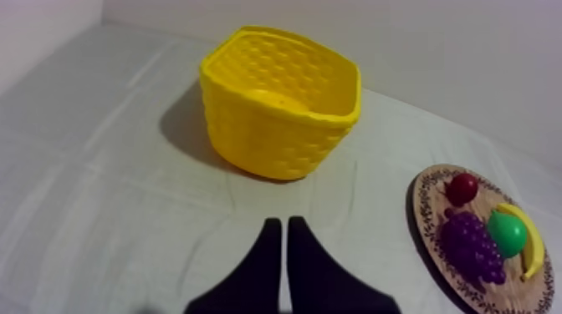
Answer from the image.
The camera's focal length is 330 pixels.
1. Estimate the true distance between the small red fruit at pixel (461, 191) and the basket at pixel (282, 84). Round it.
They're about 35 centimeters apart.
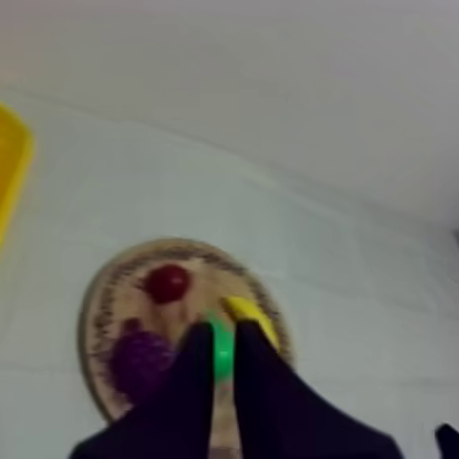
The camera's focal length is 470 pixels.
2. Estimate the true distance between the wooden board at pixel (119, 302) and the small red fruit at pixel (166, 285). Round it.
They're about 7 centimeters apart.
